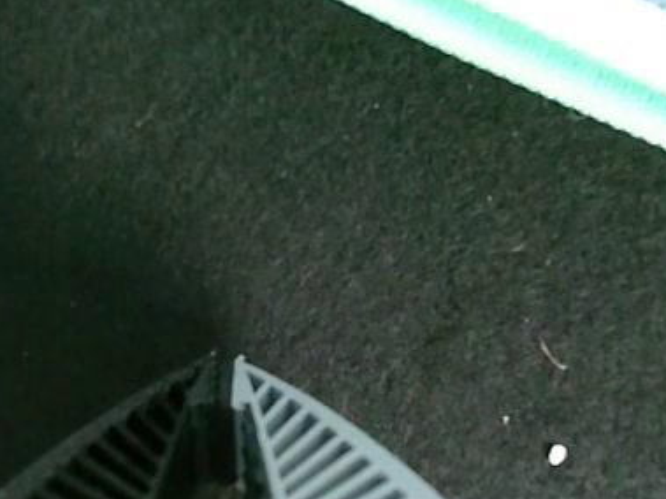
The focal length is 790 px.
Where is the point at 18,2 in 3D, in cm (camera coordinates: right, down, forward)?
(-6.7, -5.3, 16.9)

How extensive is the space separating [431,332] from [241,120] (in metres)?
0.06

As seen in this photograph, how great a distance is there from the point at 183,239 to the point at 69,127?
0.03 meters

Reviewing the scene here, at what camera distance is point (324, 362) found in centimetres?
16.5

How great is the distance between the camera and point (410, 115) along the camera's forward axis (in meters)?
0.17

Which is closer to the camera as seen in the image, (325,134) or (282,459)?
(282,459)

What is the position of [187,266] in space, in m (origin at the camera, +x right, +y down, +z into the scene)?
(-0.031, 0.003, 0.165)

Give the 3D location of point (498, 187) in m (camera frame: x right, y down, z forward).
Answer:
(0.035, -0.013, 0.170)

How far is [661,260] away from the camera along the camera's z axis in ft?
0.56

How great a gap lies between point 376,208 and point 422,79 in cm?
2.9

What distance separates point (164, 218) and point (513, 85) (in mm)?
80

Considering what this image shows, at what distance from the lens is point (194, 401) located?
123 millimetres

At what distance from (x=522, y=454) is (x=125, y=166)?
10.2cm

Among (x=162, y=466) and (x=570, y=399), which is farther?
(x=570, y=399)

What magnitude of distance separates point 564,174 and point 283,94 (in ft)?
0.20

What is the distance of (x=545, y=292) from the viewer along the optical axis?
0.553ft

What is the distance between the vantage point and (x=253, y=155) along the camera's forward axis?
0.17 meters

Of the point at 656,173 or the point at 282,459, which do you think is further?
the point at 656,173

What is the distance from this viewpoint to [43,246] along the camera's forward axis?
0.16 m

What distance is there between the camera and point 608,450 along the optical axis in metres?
0.17

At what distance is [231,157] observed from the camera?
6.59 inches
